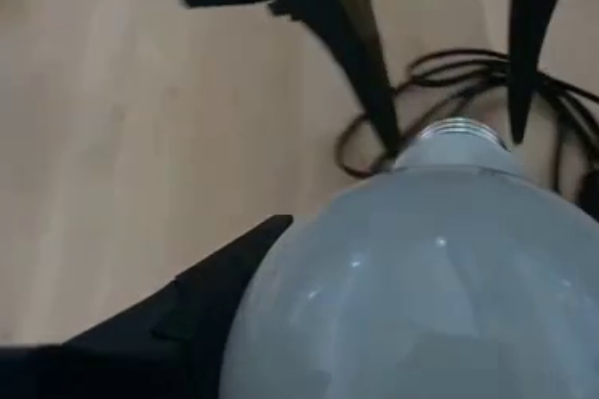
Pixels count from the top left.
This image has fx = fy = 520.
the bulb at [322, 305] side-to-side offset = Left: 17 mm.
